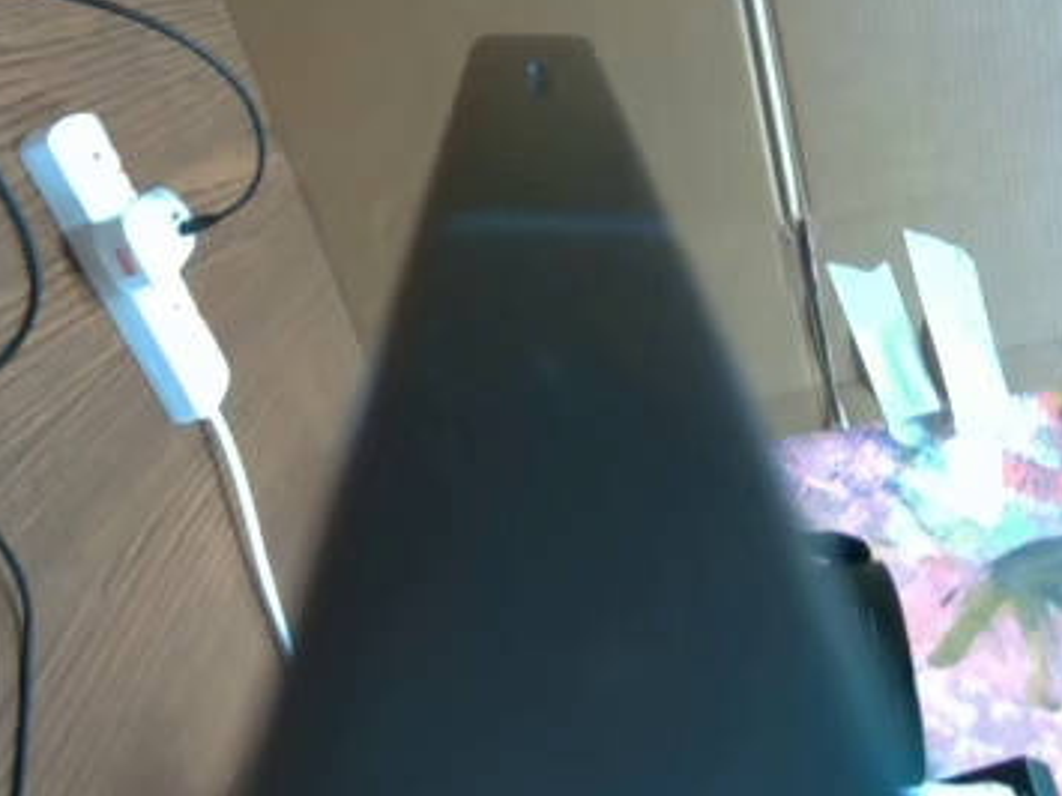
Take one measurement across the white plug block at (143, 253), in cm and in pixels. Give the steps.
True size ≈ 20.7 cm
Edge pixels: (63, 118), (226, 393)
Size in the image = √((226 - 63)² + (393 - 118)²) = 320 px
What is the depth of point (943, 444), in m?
0.953
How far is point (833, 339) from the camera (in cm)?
91.7
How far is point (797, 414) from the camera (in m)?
0.962
